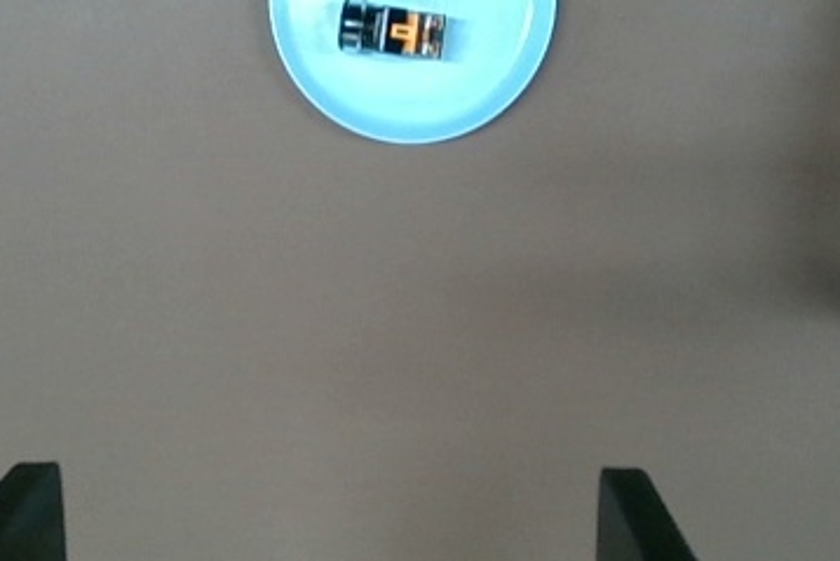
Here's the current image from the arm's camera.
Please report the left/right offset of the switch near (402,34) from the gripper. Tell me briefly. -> From here, 1.9 cm to the right.
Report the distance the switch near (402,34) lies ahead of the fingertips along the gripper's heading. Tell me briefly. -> About 42.1 cm along the axis.
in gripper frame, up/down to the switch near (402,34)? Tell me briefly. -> Around 11.4 cm up, I think.
